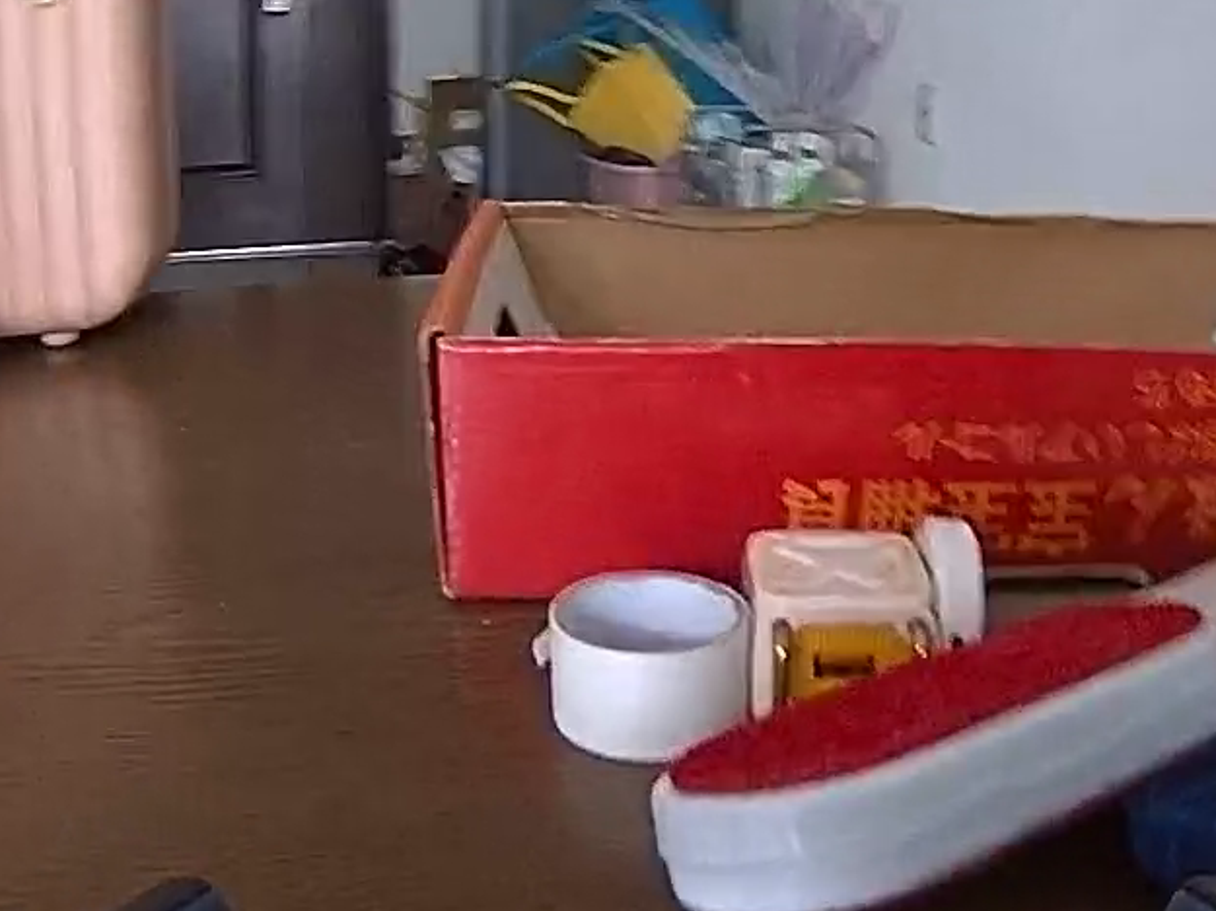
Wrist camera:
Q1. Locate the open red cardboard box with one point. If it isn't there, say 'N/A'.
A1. (x=981, y=481)

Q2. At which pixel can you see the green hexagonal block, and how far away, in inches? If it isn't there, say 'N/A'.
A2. N/A

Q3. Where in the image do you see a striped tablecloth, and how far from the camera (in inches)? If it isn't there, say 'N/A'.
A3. N/A

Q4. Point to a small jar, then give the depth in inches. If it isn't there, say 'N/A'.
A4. (x=845, y=618), 12 in

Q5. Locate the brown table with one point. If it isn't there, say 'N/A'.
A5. (x=30, y=715)

